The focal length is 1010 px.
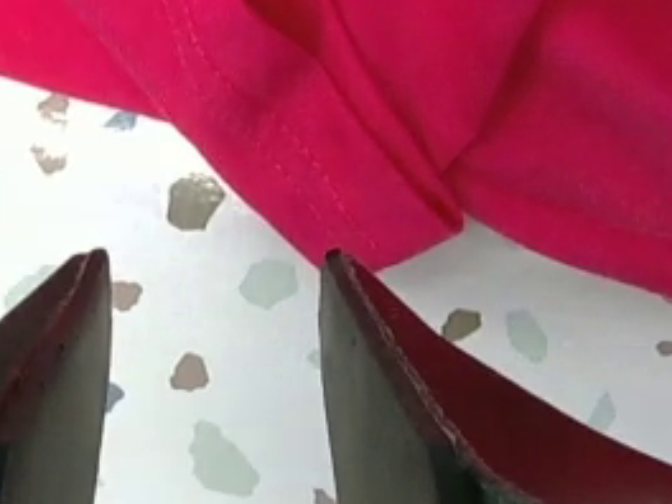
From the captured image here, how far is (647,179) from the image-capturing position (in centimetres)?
17.0

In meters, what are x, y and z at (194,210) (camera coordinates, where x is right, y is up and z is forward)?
(-0.032, 0.010, 0.226)

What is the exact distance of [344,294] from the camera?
0.126 meters

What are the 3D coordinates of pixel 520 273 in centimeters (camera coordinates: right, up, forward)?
(3.7, -0.4, 20.9)

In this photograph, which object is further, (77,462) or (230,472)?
(230,472)

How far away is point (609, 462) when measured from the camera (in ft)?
0.255

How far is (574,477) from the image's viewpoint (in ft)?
0.238

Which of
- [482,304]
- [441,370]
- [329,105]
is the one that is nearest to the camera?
[441,370]

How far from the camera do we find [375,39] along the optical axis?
0.186 m

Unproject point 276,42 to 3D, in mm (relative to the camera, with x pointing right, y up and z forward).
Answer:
(-11, 39, 184)

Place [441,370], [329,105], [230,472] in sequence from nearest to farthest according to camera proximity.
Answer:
[441,370]
[329,105]
[230,472]

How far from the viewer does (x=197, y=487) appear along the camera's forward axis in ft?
0.808

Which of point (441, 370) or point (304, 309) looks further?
point (304, 309)

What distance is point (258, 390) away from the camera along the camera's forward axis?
0.767 feet

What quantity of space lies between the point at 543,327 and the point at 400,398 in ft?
0.406

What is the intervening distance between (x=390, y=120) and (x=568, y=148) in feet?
0.107

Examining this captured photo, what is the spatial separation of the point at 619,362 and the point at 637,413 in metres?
0.011

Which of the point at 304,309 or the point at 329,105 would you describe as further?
the point at 304,309

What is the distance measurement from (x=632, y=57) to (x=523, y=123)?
0.96 inches

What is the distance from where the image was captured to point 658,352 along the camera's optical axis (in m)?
0.206

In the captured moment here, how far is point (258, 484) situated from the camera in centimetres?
24.1

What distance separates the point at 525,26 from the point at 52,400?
106 millimetres

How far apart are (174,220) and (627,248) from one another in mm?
99
